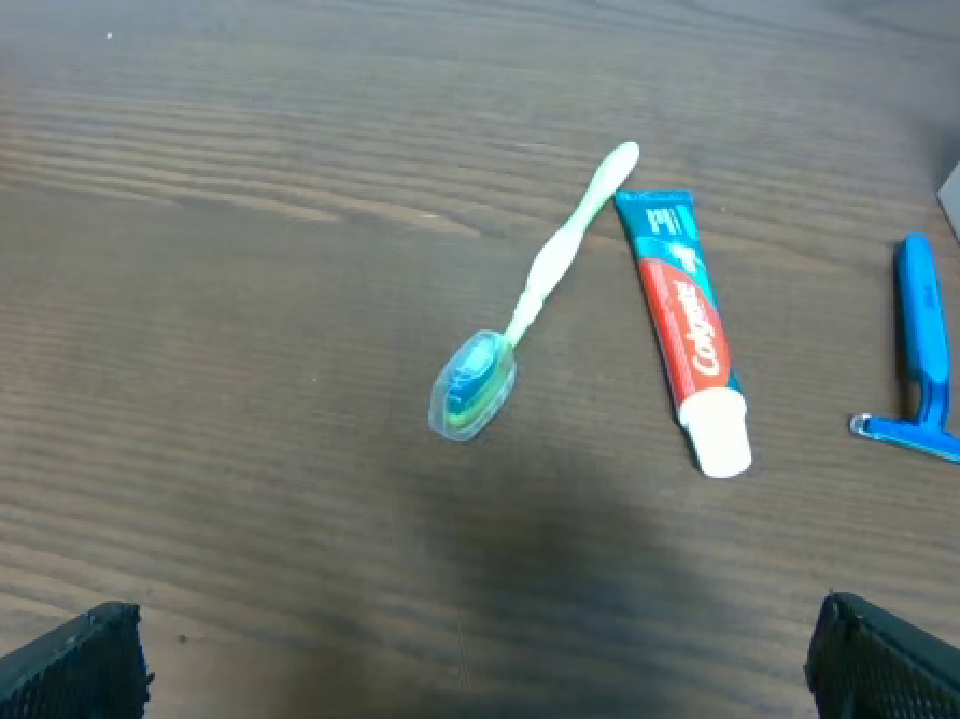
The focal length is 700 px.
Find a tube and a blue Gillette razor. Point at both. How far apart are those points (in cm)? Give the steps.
Tube: at (657, 218), depth ≈ 29.3 cm
Blue Gillette razor: at (920, 433), depth ≈ 23.5 cm
Gap across the image ≈ 11.3 cm
Depth gap = 29.3 - 23.5 = 5.8 cm
Total distance = √(gap across the image² + depth gap²) = √(11.3² + 5.8²) = 12.7 cm
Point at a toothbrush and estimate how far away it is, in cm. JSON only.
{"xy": [474, 384], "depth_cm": 23.4}
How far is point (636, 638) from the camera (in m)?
0.202
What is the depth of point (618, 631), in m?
0.204
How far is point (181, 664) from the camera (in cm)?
19.6
